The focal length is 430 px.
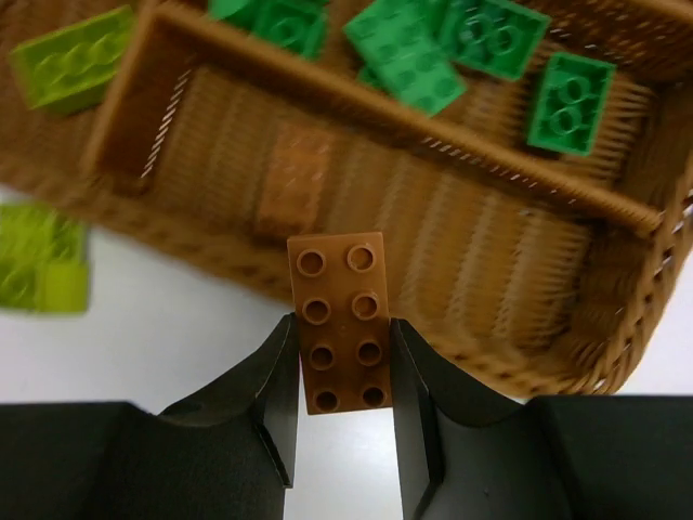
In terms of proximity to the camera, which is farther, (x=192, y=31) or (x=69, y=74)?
(x=69, y=74)

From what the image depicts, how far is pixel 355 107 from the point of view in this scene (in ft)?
0.673

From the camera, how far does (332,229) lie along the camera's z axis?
0.815 ft

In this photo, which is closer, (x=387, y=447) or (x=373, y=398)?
(x=373, y=398)

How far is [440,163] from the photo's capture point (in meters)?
0.240

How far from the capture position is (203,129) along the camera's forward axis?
242mm

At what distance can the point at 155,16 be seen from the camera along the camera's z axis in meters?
0.190

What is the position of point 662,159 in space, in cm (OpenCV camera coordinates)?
(15.6, -5.3, 21.3)

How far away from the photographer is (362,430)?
0.853ft

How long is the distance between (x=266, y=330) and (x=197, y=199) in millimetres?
87

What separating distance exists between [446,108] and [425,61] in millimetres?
35

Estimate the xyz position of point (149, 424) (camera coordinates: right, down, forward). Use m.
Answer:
(-0.019, 0.014, 0.038)

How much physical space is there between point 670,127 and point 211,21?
233mm

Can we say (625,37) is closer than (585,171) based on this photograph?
Yes

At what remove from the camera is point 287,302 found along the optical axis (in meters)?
0.199

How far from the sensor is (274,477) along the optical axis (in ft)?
0.261

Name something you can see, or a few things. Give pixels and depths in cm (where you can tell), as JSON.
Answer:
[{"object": "brown brick", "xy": [338, 319], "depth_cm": 13.7}, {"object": "tray", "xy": [509, 351]}]

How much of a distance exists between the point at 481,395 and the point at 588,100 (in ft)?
0.676
